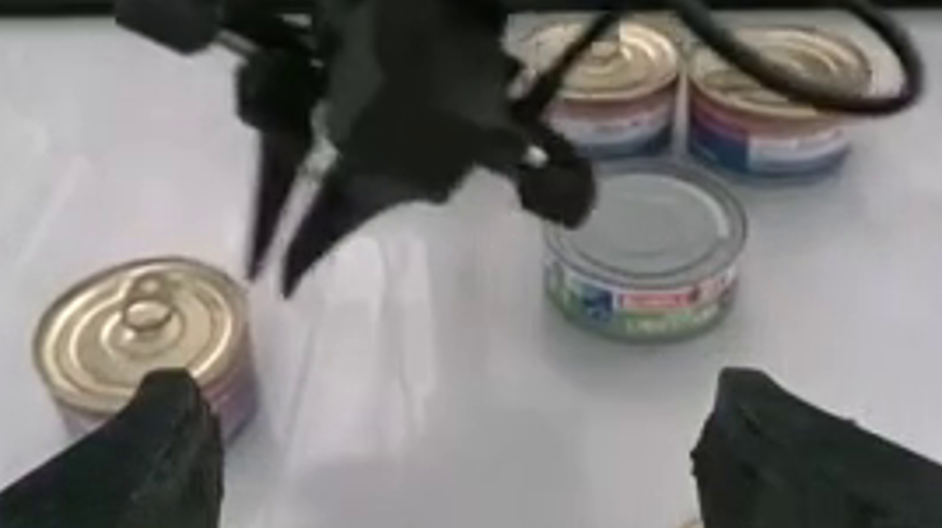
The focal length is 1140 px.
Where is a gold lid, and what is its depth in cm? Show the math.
Pixel: (148, 316)
Opposite edges: (35, 359), (242, 307)
Apparent span = sqrt((242 - 35)**2 + (359 - 307)**2) = 213 px
Physical span ~ 8.4 cm
Distance from the camera = focal length * physical span / apparent span = 1140 * 8.4 / 213 = 45.0 cm
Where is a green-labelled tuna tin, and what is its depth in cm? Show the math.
Pixel: (639, 274)
Opposite edges: (548, 251), (740, 251)
Apparent span = 740 - 548 = 192 px
Physical span ~ 7.9 cm
Distance from the camera = focal length * physical span / apparent span = 1140 * 7.9 / 192 = 46.9 cm
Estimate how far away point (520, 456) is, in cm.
44.2
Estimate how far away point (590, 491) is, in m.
0.425
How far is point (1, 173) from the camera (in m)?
0.639
